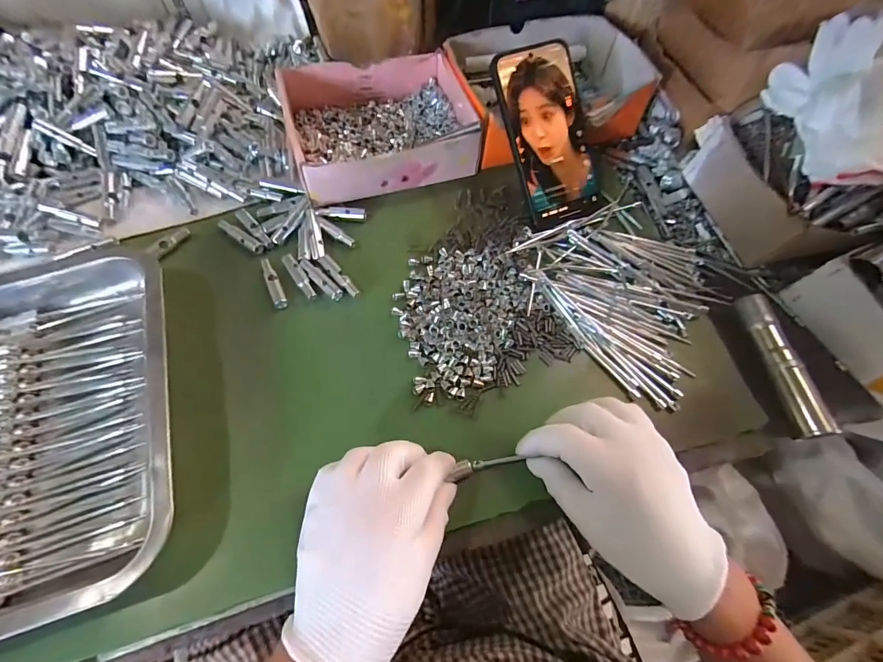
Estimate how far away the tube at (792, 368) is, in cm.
32.7
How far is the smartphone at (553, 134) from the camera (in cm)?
37.5
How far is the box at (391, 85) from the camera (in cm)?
40.7
